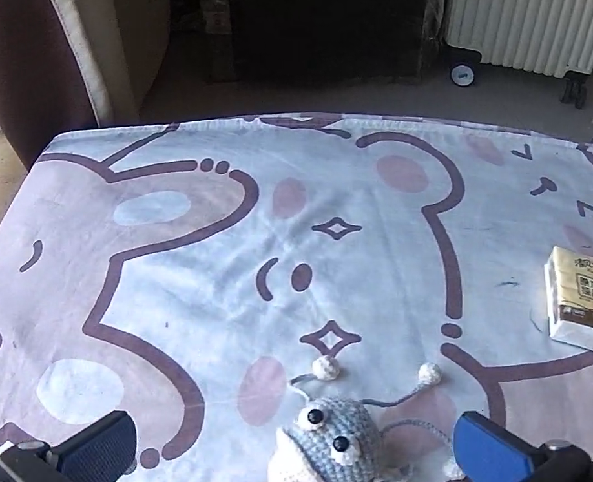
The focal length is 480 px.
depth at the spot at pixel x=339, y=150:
43.3 centimeters
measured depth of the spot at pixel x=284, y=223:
37.2 centimeters
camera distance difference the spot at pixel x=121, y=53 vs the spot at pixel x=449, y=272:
14.9 centimeters
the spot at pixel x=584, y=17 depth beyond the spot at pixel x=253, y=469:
53.3 centimeters
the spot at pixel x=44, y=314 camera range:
31.6 centimeters
